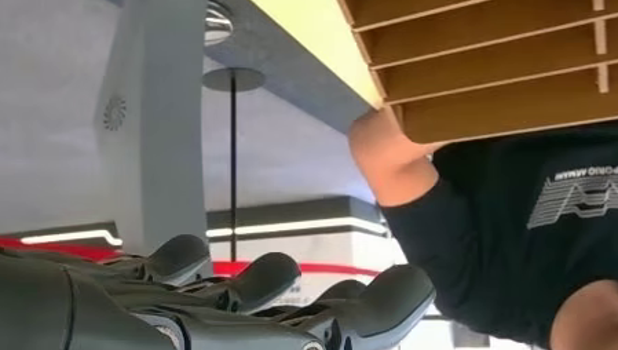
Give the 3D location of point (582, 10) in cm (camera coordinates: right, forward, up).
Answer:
(11.4, 25.8, 6.9)

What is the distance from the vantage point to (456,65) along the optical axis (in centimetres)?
29.9

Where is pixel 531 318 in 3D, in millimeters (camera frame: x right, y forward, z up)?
(325, 922, -212)

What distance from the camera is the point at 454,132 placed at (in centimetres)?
32.2

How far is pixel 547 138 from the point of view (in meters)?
0.911

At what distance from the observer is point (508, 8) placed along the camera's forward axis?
0.889ft

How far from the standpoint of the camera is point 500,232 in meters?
0.922

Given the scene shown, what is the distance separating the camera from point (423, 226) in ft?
2.892

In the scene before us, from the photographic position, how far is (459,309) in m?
0.941

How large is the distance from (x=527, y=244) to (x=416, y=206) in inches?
7.46

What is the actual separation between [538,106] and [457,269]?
0.645 meters

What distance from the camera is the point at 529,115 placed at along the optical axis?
30.8 centimetres

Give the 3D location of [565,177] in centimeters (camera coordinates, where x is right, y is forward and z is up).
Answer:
(37.2, 91.4, -0.2)

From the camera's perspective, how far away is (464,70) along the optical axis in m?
0.297
